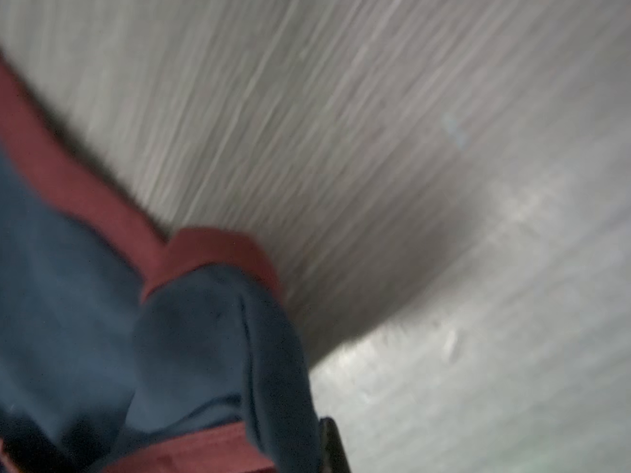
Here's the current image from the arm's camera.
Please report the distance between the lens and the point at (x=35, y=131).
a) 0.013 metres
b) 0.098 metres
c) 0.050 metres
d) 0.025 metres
b)
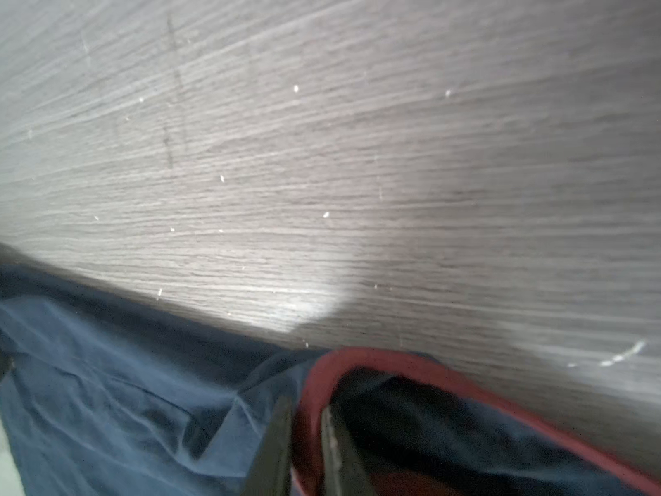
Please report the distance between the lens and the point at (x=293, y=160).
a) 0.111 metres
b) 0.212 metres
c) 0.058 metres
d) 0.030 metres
a)
